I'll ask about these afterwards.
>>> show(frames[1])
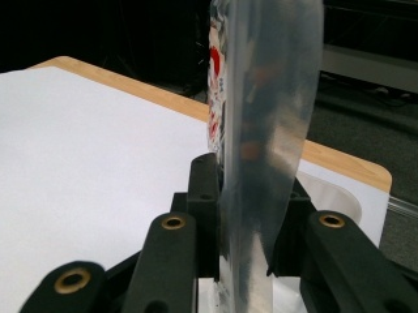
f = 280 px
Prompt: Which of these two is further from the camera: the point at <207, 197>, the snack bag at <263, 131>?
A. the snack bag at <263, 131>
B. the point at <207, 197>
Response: B. the point at <207, 197>

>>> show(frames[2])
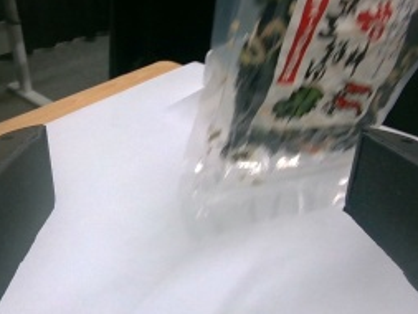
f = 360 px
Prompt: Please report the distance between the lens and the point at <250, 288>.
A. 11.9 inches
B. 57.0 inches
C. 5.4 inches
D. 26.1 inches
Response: A. 11.9 inches

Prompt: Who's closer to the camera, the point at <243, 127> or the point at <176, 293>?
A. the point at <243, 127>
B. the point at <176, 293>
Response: A. the point at <243, 127>

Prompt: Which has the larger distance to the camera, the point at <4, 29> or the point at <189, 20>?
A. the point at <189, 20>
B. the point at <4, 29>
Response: B. the point at <4, 29>

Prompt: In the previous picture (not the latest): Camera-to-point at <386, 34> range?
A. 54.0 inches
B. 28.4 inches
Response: A. 54.0 inches

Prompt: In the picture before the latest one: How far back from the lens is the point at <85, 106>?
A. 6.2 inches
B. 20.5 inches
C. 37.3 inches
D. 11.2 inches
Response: B. 20.5 inches

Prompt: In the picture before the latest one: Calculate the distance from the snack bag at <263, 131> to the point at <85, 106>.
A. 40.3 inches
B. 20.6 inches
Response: B. 20.6 inches

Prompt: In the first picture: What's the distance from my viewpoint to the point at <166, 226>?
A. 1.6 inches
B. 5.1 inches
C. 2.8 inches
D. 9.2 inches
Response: C. 2.8 inches

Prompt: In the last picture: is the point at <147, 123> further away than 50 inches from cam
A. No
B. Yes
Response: A. No

